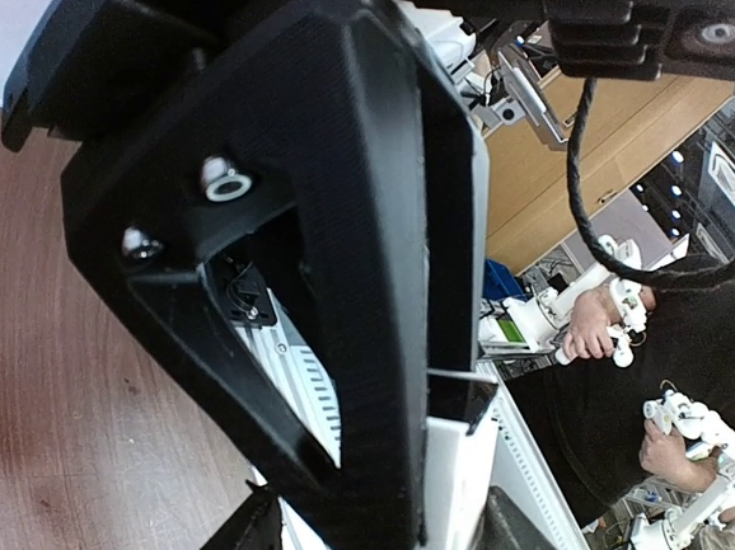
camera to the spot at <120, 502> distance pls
approx. 22.2 centimetres
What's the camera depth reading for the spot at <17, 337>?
approx. 23.4 centimetres
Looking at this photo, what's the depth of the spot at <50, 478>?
approx. 19.7 centimetres
